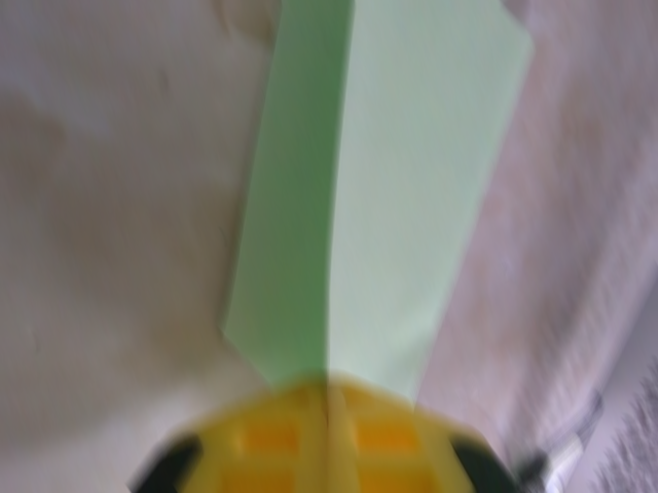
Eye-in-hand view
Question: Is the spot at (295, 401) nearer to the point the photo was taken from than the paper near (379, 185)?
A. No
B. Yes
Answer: B.

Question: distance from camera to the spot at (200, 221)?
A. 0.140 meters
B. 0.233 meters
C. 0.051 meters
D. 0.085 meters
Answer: D.

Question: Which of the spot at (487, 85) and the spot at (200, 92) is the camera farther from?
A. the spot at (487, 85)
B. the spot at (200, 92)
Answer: A.

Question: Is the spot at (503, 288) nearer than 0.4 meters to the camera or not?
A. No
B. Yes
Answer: B.

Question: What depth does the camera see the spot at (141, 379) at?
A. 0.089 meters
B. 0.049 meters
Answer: A.

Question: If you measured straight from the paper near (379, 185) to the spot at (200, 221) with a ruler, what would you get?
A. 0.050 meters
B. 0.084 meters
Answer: A.

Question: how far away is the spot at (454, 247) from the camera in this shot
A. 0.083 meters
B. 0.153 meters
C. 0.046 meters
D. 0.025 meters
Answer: B.

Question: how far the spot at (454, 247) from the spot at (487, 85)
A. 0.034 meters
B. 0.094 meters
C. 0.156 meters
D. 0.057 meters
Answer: D.

